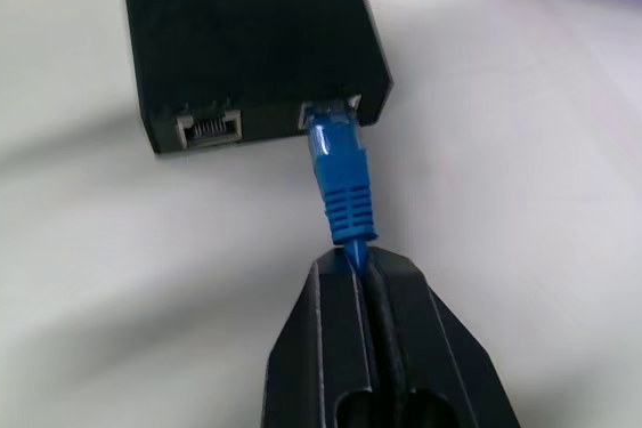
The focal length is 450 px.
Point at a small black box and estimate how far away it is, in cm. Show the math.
Pixel: (234, 49)
Edge pixels: (134, 64), (375, 32)
Size in pixels = sqrt((375 - 134)^2 + (64 - 32)^2) = 243 px
True size ≈ 5.5 cm
Depth = focal length * true size / size in pixels = 450 * 5.5 / 243 = 10.2 cm
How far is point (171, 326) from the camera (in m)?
0.097
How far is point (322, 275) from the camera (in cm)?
8.0
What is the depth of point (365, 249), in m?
0.090
